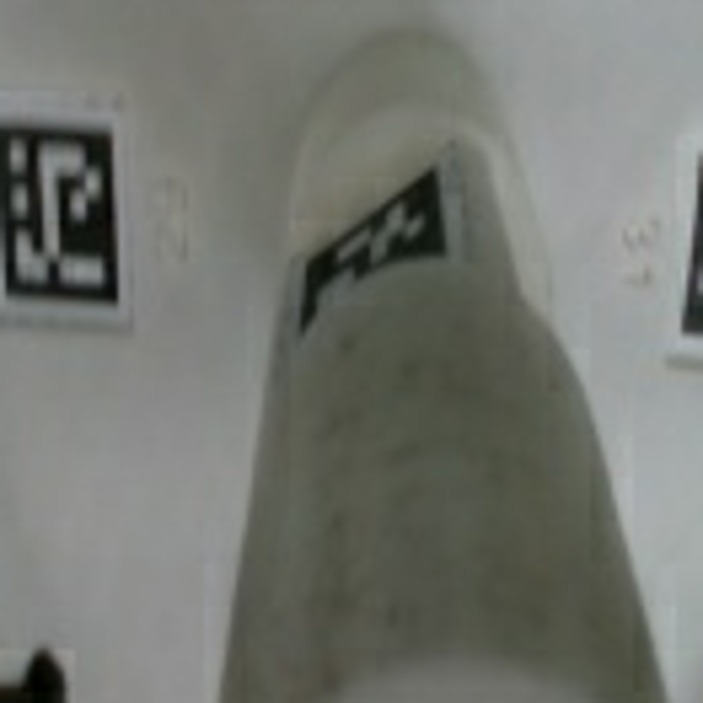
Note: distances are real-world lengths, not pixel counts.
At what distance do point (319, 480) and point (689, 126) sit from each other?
0.10m

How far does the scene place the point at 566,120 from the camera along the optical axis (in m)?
0.15

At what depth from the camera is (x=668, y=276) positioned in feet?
0.51

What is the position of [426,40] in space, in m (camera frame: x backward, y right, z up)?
(-0.144, 0.013, 0.030)

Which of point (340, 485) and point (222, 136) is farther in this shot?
point (222, 136)

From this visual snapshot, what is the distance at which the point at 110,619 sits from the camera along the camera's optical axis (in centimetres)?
17.1

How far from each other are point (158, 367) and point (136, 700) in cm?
4.3

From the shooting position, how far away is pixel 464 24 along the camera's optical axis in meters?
0.14

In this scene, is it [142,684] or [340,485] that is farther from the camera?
[142,684]

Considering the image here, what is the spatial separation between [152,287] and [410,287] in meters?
0.07

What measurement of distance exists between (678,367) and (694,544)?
23 mm

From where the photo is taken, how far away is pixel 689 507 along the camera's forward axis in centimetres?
16.5

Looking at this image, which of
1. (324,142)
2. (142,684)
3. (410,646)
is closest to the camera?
(410,646)

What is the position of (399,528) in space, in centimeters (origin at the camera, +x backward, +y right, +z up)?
(-7.2, 0.4, -0.8)

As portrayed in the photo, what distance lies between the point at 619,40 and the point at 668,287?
29 millimetres

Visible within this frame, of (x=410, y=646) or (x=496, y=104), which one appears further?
(x=496, y=104)

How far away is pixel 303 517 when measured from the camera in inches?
3.13

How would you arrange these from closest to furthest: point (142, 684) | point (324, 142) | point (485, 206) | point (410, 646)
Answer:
point (410, 646)
point (485, 206)
point (324, 142)
point (142, 684)

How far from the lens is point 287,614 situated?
0.240 ft

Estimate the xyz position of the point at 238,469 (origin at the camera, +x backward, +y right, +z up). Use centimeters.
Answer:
(-16.4, -2.2, -1.3)

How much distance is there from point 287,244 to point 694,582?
3.56 inches

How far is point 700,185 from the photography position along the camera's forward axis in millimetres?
150

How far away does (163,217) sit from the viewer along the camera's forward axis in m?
0.15
